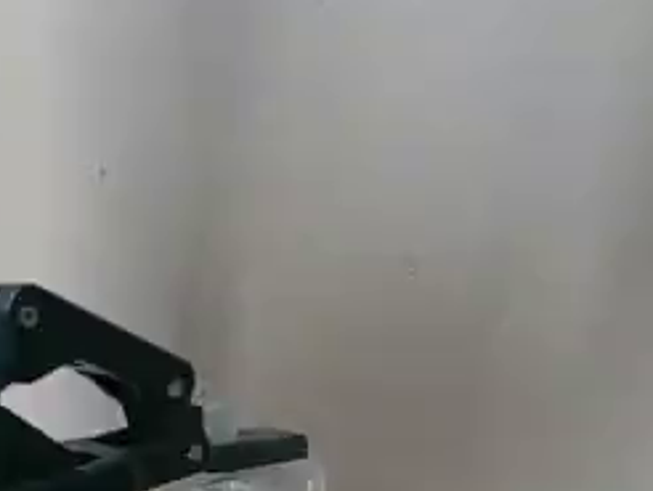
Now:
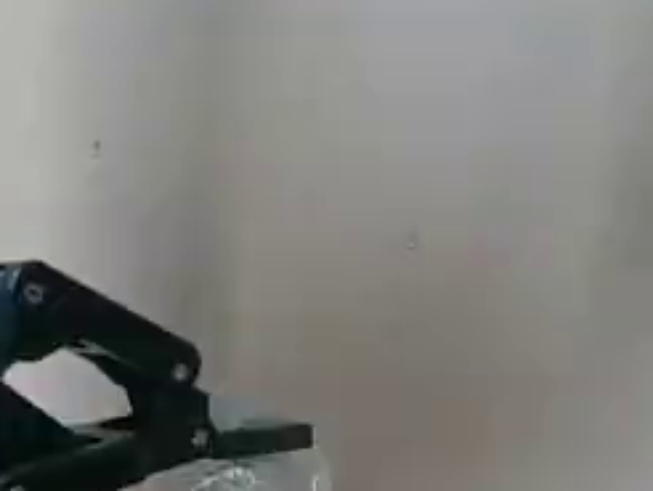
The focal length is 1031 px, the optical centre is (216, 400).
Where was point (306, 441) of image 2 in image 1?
[302, 452]
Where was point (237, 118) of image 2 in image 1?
[236, 134]
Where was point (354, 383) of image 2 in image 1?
[357, 394]
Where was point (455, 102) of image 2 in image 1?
[450, 114]
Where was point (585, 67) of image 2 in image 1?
[577, 77]
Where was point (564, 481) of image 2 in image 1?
[566, 489]
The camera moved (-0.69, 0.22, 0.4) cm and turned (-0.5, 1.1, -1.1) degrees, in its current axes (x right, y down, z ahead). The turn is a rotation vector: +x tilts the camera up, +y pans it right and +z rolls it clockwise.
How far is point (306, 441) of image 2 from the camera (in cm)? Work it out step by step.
Match in image 1: (302, 452)
Lens distortion: small
With the camera's turn undone = (302, 452) rotated by (0.5, -1.1, 1.1) degrees = (281, 444)
Shift in x = 281 - 306 = -25 px
Pixels from centre = 281 - 216 = 65 px
Depth = (focal length · move right - pixels from centre · move ahead) / shift = (1031 · (-0.69) - 65 · 0.4) / (-25) = (-711.39 - 26) / (-25) = -737.39 / (-25) = 29.5 cm
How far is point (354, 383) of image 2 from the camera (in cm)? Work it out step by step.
Match in image 1: (357, 394)
Lens distortion: small
With the camera's turn undone = (357, 394) rotated by (0.5, -1.1, 1.1) degrees = (337, 388)
Shift in x = 337 - 354 = -17 px
Pixels from centre = 337 - 216 = 121 px
Depth = (focal length · move right - pixels from centre · move ahead) / shift = (1031 · (-0.69) - 121 · 0.4) / (-17) = (-711.39 - 48.4) / (-17) = -759.79 / (-17) = 44.7 cm
